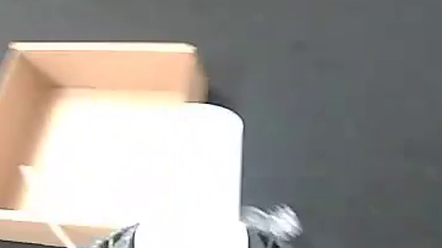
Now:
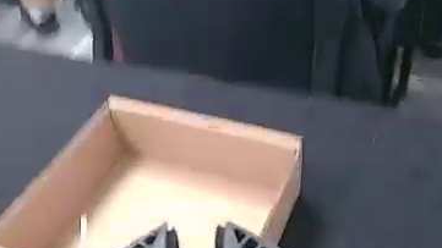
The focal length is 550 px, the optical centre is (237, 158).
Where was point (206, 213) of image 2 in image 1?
[131, 124]
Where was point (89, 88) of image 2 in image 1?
out of view
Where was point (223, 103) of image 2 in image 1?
[121, 15]
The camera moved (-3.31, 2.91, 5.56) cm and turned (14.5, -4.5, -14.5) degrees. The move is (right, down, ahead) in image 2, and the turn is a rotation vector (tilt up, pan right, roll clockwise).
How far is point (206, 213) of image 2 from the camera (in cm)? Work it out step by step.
Same point in image 1: (131, 124)
Lens distortion: small
With the camera's turn undone = (131, 124) rotated by (-14.5, 4.5, 14.5) degrees = (168, 242)
Parallax in x = 168 − 206 = -38 px
Pixels from centre = 168 − 237 = -69 px
Depth = (focal length × move right − pixels from centre × move ahead) / parallax = (550 × (-3.31) − (-69) × 5.56) / (-38) = (-1820.5 − (-383.64)) / (-38) = -1436.86 / (-38) = 37.8 cm
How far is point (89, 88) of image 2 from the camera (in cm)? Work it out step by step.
Same point in image 1: out of view, so can't triangulate
Estimated depth ≈ 49.5 cm
